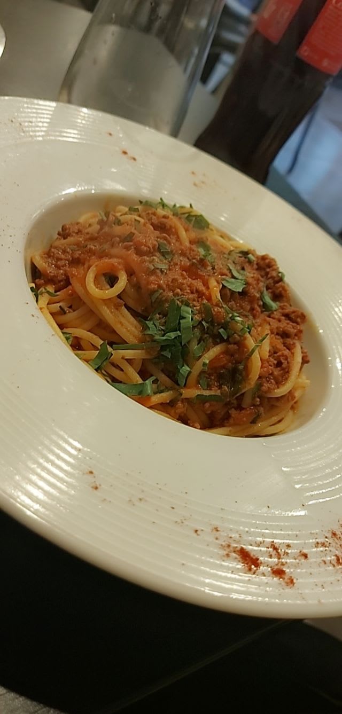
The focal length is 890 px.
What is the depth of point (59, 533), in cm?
28.4
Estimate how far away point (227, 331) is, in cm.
40.7
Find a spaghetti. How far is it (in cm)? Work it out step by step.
Pixel: (176, 317)
Endpoints: (56, 240), (298, 396)
Span in pixels = √((298 − 56)² + (396 − 240)²) = 288 px
Actual span ≈ 13.2 cm
Distance from the camera = focal length × actual span ÷ span in pixels = 890 × 13.2 ÷ 288 = 40.8 cm
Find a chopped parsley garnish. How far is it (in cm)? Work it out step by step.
Pixel: (135, 388)
Endpoints: (112, 386), (152, 387)
Span in pixels = √((152 − 112)² + (387 − 386)²) = 40 px
Actual span ≈ 1.7 cm
Distance from the camera = focal length × actual span ÷ span in pixels = 890 × 1.7 ÷ 40 = 37.8 cm
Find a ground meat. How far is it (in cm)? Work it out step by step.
Pixel: (194, 288)
Endpoints: (74, 222), (303, 363)
Span in pixels = √((303 − 74)² + (363 − 222)²) = 269 px
Actual span ≈ 12.6 cm
Distance from the camera = focal length × actual span ÷ span in pixels = 890 × 12.6 ÷ 269 = 41.7 cm
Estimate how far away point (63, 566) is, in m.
0.326
